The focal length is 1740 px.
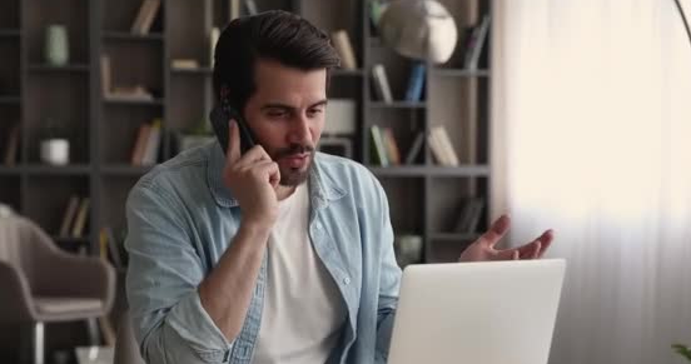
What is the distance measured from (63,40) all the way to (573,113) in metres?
2.68

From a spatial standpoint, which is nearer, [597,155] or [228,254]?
[228,254]

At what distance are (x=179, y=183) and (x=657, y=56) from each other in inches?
186

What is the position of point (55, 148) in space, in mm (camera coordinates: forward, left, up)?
(9022, 1508, 176)

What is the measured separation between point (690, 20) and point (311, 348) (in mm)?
4230

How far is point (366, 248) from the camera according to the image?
3.39 m

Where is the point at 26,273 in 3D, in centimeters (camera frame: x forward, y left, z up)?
(880, 162, -46)

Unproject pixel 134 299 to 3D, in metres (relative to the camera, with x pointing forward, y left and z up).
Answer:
(2.89, 0.35, -0.20)

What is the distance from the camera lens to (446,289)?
7.91ft

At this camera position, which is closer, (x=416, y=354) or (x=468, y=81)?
(x=416, y=354)

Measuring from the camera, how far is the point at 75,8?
368 inches

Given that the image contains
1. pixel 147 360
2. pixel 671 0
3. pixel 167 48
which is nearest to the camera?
pixel 147 360

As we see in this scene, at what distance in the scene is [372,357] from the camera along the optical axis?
3.27 metres

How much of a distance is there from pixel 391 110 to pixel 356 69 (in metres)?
0.51

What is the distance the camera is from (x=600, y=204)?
8.10 metres

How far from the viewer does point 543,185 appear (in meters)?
8.88

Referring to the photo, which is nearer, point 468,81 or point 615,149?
point 615,149

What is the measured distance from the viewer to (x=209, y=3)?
9449 millimetres

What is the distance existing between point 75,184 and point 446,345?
7206mm

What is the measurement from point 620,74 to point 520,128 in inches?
58.9

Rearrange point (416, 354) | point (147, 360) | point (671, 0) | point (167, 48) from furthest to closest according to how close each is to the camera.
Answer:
point (167, 48) → point (671, 0) → point (147, 360) → point (416, 354)

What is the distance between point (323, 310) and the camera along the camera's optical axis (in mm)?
3205

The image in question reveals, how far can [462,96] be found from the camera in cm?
1004
